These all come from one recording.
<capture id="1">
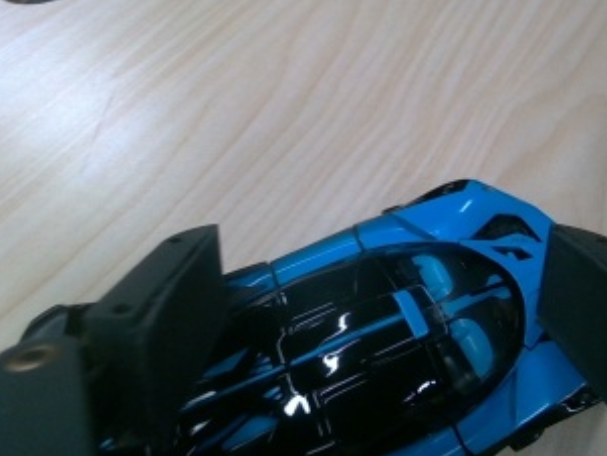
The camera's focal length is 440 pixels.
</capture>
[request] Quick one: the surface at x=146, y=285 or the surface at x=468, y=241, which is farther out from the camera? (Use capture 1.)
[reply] surface at x=468, y=241
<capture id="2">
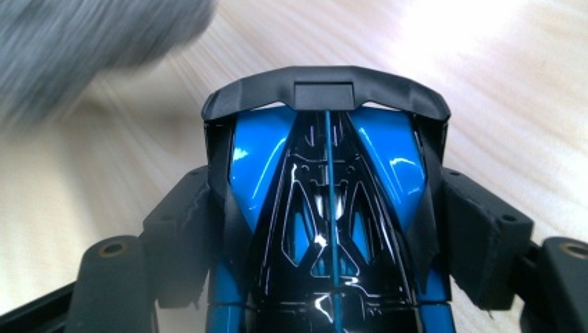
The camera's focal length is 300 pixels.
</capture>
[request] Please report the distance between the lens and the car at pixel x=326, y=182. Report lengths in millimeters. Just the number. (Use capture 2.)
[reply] 75
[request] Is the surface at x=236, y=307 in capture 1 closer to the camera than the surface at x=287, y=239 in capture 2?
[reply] no
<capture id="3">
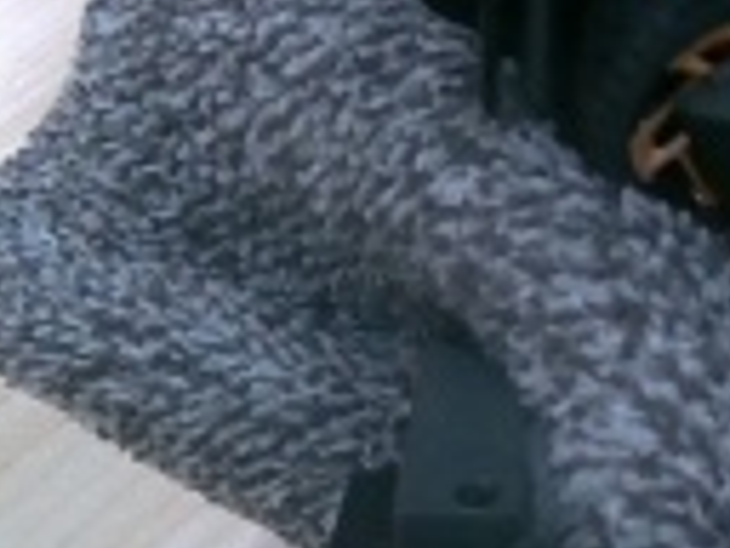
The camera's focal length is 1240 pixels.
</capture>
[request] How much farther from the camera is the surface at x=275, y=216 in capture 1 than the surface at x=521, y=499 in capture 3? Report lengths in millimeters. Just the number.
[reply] 80
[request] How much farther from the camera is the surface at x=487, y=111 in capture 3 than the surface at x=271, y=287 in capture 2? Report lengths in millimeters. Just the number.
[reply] 22
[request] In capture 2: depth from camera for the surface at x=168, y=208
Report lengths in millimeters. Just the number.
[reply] 66
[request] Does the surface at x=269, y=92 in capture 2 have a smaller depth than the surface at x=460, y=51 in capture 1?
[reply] yes
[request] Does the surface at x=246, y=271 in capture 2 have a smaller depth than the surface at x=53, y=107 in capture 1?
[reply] yes
